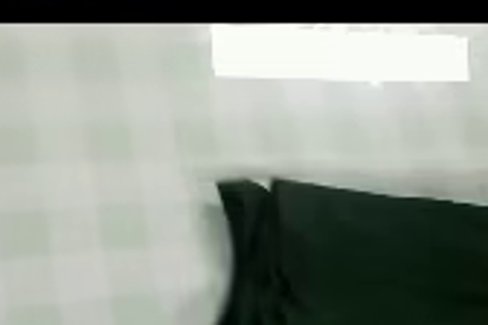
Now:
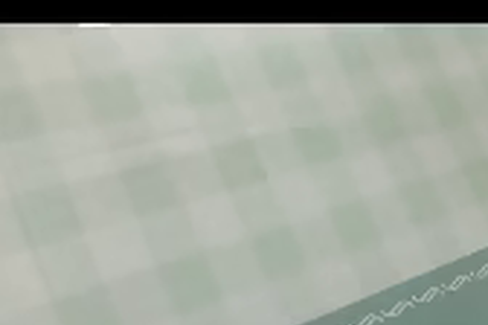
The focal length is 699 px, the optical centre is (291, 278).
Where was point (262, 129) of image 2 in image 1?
[391, 185]
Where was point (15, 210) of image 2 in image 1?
[191, 216]
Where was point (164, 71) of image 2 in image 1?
[319, 127]
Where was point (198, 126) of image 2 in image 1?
[340, 175]
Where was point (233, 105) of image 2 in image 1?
[370, 163]
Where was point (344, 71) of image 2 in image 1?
[466, 149]
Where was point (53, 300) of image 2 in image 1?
[207, 291]
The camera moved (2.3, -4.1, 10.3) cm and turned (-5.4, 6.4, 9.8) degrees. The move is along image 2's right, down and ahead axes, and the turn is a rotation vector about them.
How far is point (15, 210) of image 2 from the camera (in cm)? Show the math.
Match in image 1: (191, 216)
Lens distortion: small
With the camera's turn undone = (191, 216) rotated by (5.4, -6.4, -9.8) degrees = (93, 172)
Disparity in x = 93 - 15 = 78 px
Pixels from centre = 93 - 291 = -198 px
Depth = (focal length * move right - pixels from centre * move ahead) / disparity = (699 * 2.3 - (-198) * 10.3) / 78 = (1607.7 - (-2039.4)) / 78 = 3647.1 / 78 = 46.8 cm
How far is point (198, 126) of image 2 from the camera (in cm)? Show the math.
Match in image 1: (340, 175)
Lens distortion: small
With the camera's turn undone = (340, 175) rotated by (5.4, -6.4, -9.8) degrees = (238, 107)
Disparity in x = 238 - 198 = 40 px
Pixels from centre = 238 - 291 = -53 px
Depth = (focal length * move right - pixels from centre * move ahead) / disparity = (699 * 2.3 - (-53) * 10.3) / 40 = (1607.7 - (-545.9)) / 40 = 2153.6 / 40 = 53.8 cm
